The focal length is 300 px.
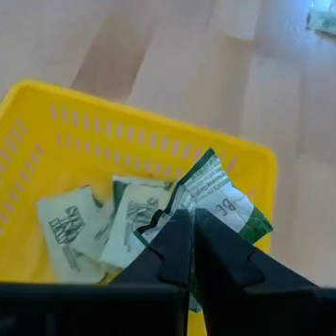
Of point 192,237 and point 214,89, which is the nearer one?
point 192,237

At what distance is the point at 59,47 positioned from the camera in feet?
0.850

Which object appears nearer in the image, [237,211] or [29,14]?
[237,211]

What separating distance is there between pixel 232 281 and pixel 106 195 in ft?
0.481

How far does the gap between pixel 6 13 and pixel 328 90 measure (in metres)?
0.303

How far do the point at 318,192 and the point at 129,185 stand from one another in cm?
14.2

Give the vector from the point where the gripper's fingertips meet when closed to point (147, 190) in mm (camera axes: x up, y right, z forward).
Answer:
(6, -18, 71)

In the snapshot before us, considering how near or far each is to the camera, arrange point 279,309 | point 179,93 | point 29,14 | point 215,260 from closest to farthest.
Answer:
point 279,309 < point 215,260 < point 179,93 < point 29,14

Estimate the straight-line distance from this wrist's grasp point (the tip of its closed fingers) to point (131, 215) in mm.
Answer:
66

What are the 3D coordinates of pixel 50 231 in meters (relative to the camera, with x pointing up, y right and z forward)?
(-0.037, -0.070, 0.176)

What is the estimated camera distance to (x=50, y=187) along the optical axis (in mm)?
197

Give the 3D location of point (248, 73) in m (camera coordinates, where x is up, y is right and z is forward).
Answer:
(0.085, 0.071, 0.274)

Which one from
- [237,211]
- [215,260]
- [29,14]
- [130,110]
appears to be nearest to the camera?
[215,260]

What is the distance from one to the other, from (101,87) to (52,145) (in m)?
0.071

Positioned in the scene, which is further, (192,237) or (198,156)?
(198,156)

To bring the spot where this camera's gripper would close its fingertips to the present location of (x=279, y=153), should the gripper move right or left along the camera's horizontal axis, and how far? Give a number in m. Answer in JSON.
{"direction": "right", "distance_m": 0.081}

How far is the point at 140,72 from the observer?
0.848 feet

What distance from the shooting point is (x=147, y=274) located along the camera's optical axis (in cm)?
6.1

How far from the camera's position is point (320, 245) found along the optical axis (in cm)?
20.8

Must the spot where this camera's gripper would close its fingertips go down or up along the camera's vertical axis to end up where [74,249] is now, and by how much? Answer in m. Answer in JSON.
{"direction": "down", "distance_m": 0.027}

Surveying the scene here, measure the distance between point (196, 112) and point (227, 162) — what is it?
3.09 inches

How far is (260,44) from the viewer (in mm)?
294

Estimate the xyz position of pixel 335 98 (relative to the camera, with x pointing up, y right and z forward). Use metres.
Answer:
(0.062, 0.148, 0.273)

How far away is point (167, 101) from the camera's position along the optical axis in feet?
0.812

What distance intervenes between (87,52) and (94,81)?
0.116ft

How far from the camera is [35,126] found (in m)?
0.183

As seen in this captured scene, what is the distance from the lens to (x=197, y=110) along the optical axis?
24.7cm
